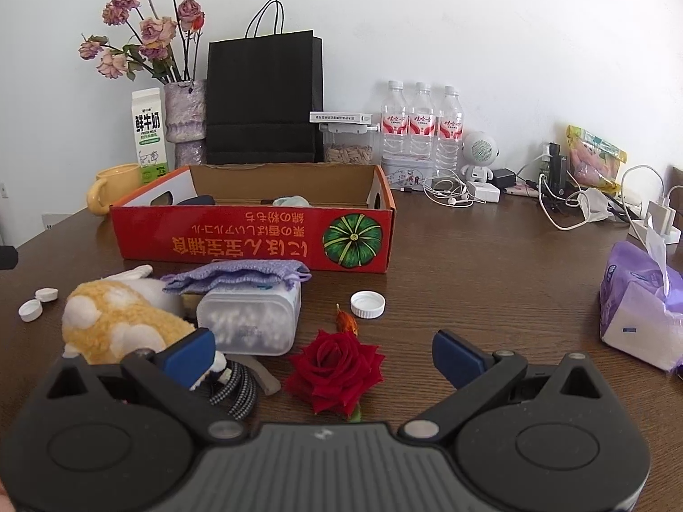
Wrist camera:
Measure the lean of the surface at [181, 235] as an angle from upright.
3 degrees
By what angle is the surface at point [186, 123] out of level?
89 degrees
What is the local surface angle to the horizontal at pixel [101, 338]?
58 degrees
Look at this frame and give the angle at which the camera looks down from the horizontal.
27 degrees
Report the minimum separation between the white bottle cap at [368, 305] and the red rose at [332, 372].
6.7 centimeters
